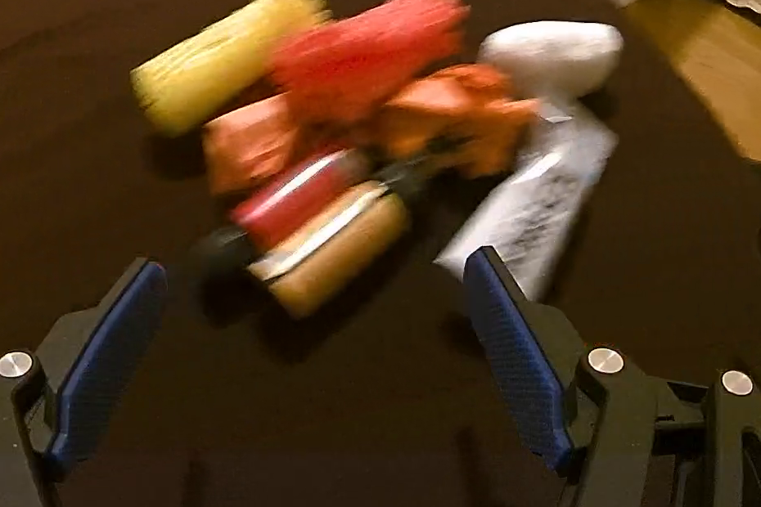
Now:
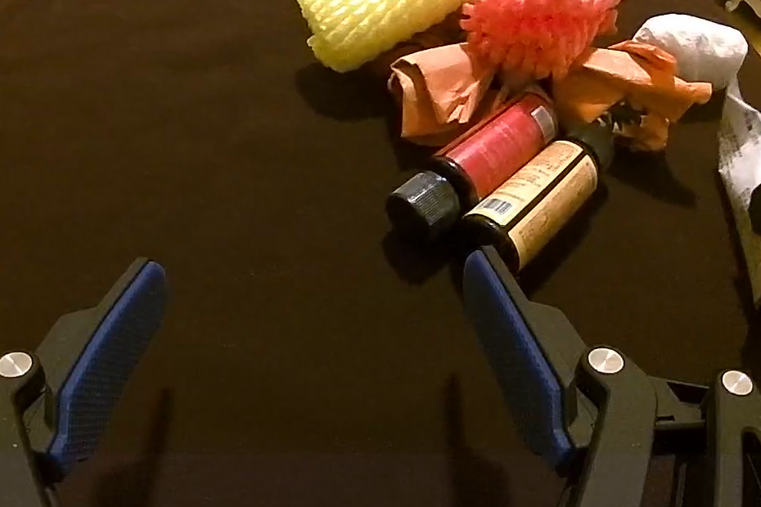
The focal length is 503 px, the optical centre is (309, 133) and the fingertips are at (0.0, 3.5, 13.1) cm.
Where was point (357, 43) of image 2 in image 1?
[184, 108]
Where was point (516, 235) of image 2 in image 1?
[289, 283]
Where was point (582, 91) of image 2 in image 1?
[395, 127]
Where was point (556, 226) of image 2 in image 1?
[353, 266]
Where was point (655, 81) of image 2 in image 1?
[465, 109]
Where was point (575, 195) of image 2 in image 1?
[364, 240]
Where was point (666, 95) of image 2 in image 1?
[482, 119]
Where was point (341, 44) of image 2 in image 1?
[167, 111]
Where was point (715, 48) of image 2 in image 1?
[570, 52]
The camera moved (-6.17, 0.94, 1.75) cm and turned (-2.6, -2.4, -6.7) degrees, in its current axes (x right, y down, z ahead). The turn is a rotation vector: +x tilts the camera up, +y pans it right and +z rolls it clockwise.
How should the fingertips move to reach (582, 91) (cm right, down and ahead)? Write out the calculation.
In image 1: (395, 127)
Lens distortion: too large to triangulate
Estimated depth ≈ 17.0 cm
Right of the camera ≈ 10.3 cm
Down from the camera ≈ -1.6 cm
From the fingertips = (right, down, depth) − fingertips = (10.3, -1.6, 17.0) − (0.0, 3.5, 13.1) = (10.3, -5.1, 3.9) cm
If I closed now, would that point be between the fingertips? no
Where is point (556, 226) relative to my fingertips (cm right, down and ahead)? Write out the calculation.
In image 1: (353, 266)
Lens distortion: too large to triangulate
Estimated depth ≈ 13.6 cm
Right of the camera ≈ 7.4 cm
Down from the camera ≈ 2.8 cm
From the fingertips = (right, down, depth) − fingertips = (7.4, 2.8, 13.6) − (0.0, 3.5, 13.1) = (7.4, -0.7, 0.5) cm
If I closed now, would that point be between the fingertips? no
